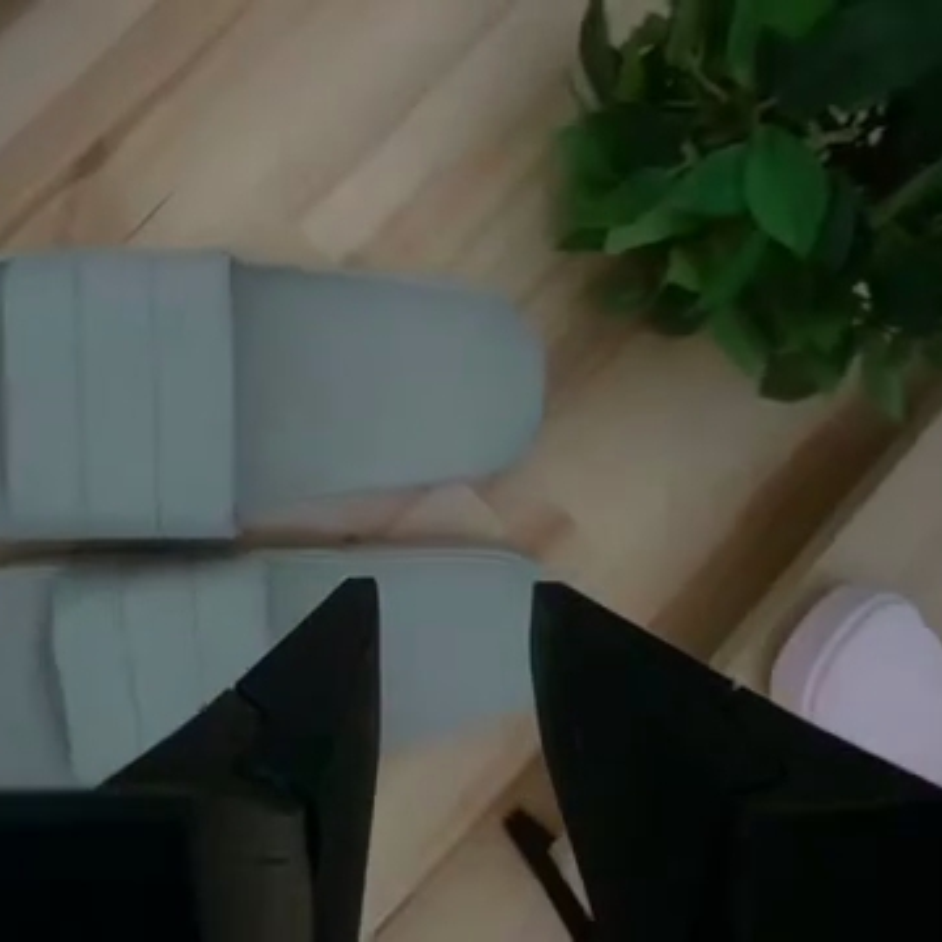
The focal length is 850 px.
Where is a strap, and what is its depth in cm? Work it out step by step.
Pixel: (116, 315)
Endpoints: (119, 252), (119, 535)
Size in the image = 535 - 252 = 283 px
Real size ~ 9.0 cm
Depth = focal length * real size / size in the image = 850 * 9.0 / 283 = 27.0 cm
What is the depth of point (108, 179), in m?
0.31
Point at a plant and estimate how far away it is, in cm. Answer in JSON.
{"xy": [883, 179], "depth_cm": 26.0}
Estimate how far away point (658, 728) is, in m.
0.07
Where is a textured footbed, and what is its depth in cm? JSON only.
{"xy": [388, 365], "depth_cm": 32.3}
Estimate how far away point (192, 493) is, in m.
0.27
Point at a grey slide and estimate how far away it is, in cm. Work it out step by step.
Pixel: (103, 393)
Endpoints: (187, 252), (187, 537)
Size in the image = 537 - 252 = 285 px
Real size ~ 9.1 cm
Depth = focal length * real size / size in the image = 850 * 9.1 / 285 = 27.1 cm
